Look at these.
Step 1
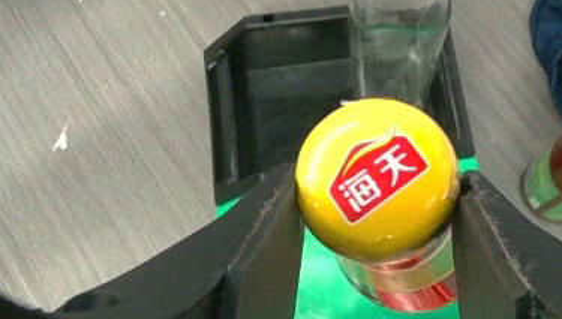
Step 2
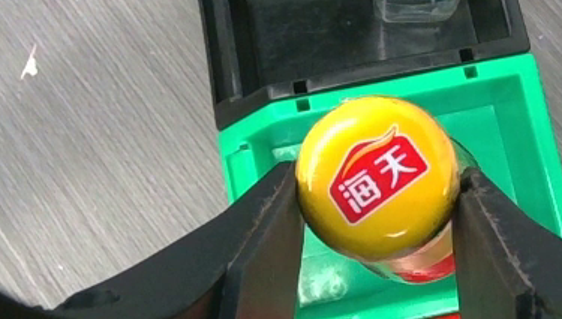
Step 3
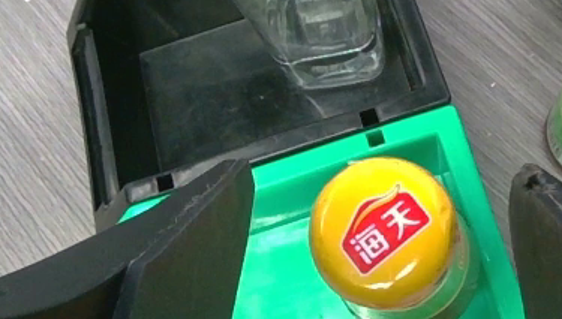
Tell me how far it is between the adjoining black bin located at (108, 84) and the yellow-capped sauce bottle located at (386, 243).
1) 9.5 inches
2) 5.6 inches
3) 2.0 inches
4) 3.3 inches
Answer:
1) 9.5 inches
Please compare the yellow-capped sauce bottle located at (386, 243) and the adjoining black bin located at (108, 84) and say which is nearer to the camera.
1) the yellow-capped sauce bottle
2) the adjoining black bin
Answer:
1) the yellow-capped sauce bottle
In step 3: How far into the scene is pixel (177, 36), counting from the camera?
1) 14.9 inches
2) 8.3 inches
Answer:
1) 14.9 inches
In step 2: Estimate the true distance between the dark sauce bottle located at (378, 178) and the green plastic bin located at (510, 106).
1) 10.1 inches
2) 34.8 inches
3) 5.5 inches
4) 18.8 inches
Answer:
1) 10.1 inches
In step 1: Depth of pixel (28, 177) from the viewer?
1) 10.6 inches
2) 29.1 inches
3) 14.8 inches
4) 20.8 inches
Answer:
4) 20.8 inches
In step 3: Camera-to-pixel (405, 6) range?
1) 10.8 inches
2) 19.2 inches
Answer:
1) 10.8 inches
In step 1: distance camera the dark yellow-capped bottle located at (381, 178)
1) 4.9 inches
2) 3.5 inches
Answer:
1) 4.9 inches
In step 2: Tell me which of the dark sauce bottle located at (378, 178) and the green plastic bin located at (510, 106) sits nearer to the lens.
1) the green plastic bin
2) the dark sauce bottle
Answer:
2) the dark sauce bottle
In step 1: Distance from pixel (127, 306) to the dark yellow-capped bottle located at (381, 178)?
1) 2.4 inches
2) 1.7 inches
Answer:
1) 2.4 inches
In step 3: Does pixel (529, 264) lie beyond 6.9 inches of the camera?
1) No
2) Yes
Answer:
1) No
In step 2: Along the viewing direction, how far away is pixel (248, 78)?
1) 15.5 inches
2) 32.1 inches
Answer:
1) 15.5 inches
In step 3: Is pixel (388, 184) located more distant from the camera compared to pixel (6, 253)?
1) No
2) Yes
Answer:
1) No
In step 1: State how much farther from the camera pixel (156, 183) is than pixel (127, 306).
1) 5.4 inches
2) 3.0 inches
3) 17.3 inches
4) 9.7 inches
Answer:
3) 17.3 inches
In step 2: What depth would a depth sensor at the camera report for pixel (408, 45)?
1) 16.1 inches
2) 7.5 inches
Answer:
1) 16.1 inches
